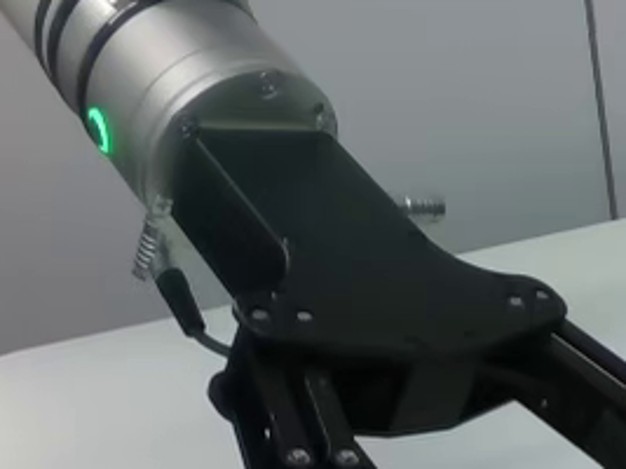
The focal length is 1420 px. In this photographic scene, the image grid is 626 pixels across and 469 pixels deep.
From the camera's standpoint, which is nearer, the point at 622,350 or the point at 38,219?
the point at 622,350

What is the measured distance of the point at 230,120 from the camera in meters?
0.39

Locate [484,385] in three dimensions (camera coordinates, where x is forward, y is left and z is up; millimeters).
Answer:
(356, -43, -38)

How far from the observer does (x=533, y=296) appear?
1.172 feet

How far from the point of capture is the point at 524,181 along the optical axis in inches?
32.04

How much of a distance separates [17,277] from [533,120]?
0.32 m

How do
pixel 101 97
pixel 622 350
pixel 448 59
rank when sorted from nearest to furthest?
pixel 101 97 → pixel 622 350 → pixel 448 59

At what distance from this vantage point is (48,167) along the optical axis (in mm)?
840

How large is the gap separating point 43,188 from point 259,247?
1.682 feet

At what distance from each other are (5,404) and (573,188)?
0.34m

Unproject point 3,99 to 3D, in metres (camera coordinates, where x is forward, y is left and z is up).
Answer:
(0.830, 0.173, 0.075)

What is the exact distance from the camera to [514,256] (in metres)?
0.71

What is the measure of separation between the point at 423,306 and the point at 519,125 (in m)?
0.48

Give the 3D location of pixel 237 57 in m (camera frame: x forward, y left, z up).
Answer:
(0.391, 0.020, 0.048)

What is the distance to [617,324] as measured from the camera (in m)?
0.60

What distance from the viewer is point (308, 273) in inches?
13.41

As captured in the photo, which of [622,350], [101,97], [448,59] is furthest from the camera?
[448,59]

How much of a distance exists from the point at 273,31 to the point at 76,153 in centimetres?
13.6

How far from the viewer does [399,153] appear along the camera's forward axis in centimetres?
81.5

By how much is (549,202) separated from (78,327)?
29.3 centimetres

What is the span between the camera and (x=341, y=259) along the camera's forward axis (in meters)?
0.35

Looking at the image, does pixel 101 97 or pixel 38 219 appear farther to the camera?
pixel 38 219

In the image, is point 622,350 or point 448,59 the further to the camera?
point 448,59
